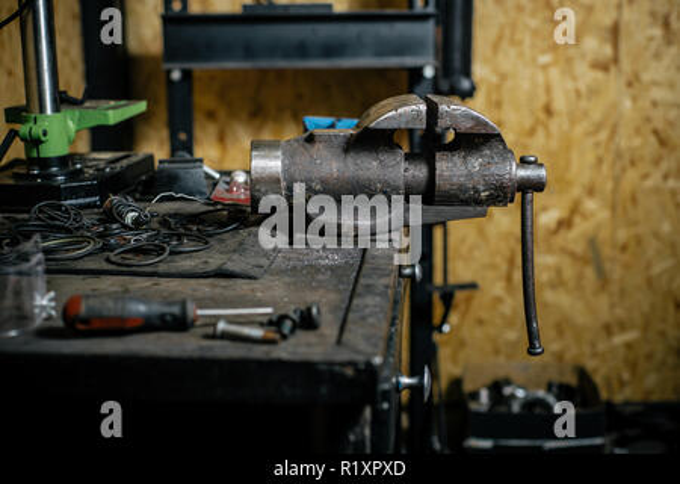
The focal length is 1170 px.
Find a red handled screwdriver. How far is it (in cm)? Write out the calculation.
Location: (141, 313)
Edges: (62, 313), (272, 312)
Size in the image = √((272 − 62)² + (313 − 312)²) = 210 px
Actual size ≈ 20.1 cm
Distance from the camera = focal length × actual size ÷ size in the image = 1170 × 20.1 ÷ 210 = 112.0 cm
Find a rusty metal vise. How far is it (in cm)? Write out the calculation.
Location: (411, 173)
Edges: (254, 142), (532, 197)
Size in the image = √((532 − 254)² + (197 − 142)²) = 283 px
Actual size ≈ 34.2 cm
Distance from the camera = focal length × actual size ÷ size in the image = 1170 × 34.2 ÷ 283 = 141.4 cm
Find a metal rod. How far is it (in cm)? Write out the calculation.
Location: (529, 274)
Edges: (525, 191), (534, 354)
Size in the image = √((534 − 525)² + (354 − 191)²) = 163 px
Actual size ≈ 19.6 cm
Distance from the camera = focal length × actual size ÷ size in the image = 1170 × 19.6 ÷ 163 = 140.7 cm
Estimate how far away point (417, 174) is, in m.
1.421
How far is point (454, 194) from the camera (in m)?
1.417
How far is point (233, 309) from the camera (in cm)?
118.4
